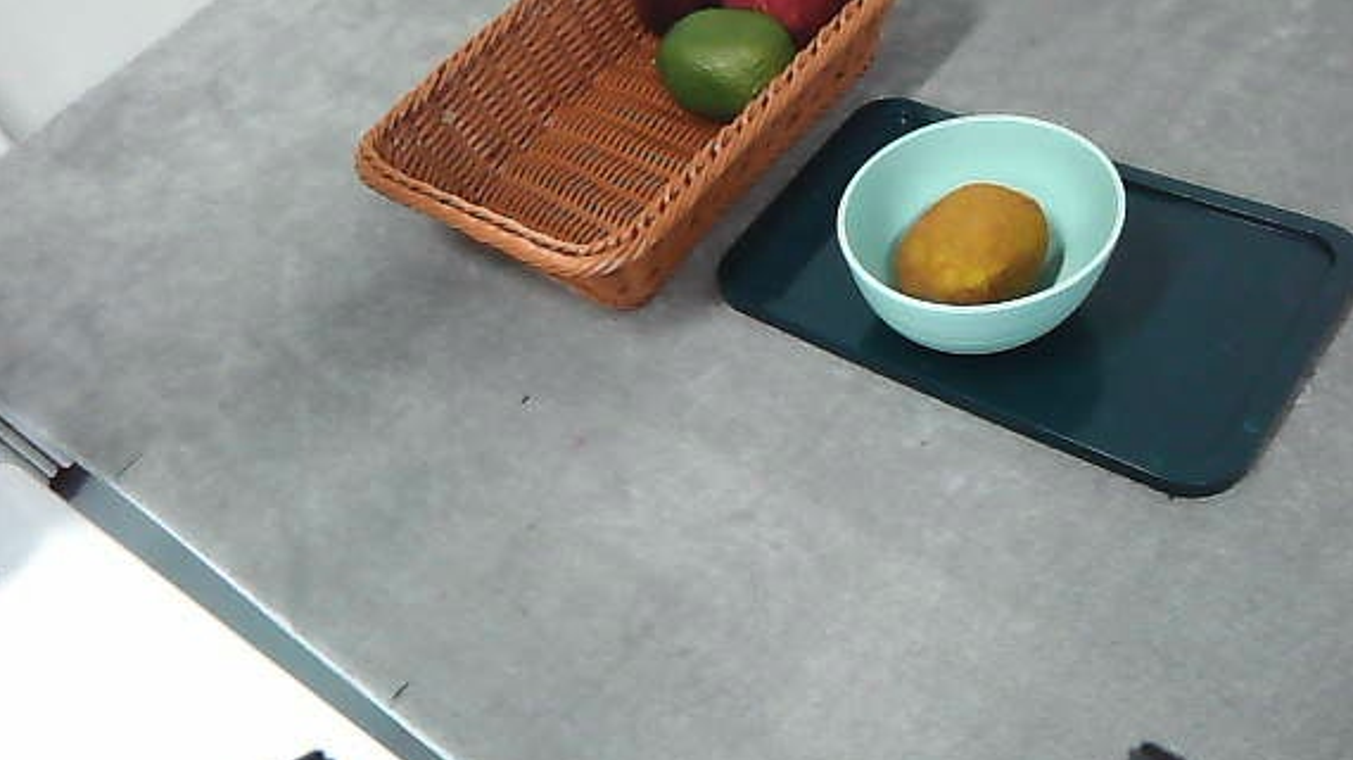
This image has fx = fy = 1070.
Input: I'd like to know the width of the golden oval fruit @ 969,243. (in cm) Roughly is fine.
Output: Looks like 7 cm.
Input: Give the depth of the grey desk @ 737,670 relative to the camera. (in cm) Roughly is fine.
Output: Estimated at 43 cm.
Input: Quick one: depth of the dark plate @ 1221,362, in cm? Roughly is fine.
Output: It's 46 cm away.
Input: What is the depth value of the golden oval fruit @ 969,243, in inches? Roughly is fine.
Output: The depth is 18 in.
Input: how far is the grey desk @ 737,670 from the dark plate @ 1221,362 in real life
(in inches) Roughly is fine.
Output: Around 10 in, point to point.
